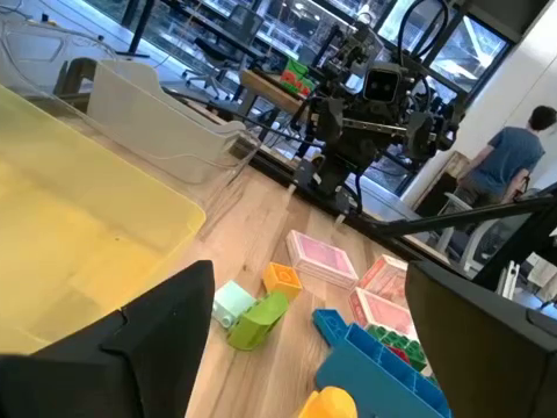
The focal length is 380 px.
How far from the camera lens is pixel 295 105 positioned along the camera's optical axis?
5.971 feet

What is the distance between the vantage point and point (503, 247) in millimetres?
686

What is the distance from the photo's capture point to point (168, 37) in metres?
3.959

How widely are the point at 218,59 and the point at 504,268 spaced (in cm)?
375.3

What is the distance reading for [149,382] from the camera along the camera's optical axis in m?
0.064

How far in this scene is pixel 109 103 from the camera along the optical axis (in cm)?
49.5

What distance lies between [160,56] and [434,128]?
13.248 ft

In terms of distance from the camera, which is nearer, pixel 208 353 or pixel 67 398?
pixel 67 398

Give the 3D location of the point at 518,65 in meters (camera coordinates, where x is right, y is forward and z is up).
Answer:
(2.372, 3.676, 1.420)

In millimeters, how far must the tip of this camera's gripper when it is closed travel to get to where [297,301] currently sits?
312

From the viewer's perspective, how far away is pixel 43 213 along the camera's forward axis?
1.047 ft

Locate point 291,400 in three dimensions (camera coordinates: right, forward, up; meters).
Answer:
(0.010, 0.289, -0.148)

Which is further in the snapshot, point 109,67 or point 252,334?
point 109,67

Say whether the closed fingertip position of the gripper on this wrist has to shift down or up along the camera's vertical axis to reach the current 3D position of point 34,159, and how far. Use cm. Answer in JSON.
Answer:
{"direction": "up", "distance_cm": 6.4}

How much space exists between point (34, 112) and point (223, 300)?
0.751ft

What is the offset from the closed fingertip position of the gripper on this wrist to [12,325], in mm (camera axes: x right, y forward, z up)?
(-125, 50, -30)

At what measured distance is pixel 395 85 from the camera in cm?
51.3

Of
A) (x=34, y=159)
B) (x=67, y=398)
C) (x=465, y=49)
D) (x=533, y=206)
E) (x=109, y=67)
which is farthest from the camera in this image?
(x=465, y=49)

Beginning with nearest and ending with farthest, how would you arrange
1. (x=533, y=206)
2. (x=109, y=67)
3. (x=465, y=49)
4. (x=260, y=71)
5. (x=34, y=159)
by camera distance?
(x=34, y=159), (x=109, y=67), (x=533, y=206), (x=260, y=71), (x=465, y=49)

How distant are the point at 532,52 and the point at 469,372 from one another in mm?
4572

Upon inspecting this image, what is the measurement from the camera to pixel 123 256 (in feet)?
1.073

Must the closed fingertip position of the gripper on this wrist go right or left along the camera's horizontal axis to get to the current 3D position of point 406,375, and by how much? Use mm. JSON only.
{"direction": "right", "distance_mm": 105}

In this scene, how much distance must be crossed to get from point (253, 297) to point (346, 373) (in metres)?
0.103

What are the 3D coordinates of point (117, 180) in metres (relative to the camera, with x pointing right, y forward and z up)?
(-0.142, 0.332, 0.025)

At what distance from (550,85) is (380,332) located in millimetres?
4301

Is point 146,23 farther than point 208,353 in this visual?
Yes

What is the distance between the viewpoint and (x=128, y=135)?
0.505 m
